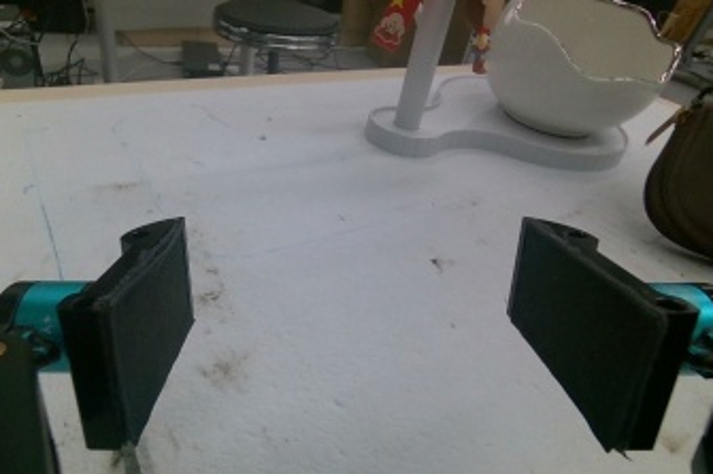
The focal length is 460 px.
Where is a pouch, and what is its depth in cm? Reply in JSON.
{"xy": [709, 188], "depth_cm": 26.8}
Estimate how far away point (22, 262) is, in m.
0.204
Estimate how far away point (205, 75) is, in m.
2.111
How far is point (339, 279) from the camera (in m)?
0.225
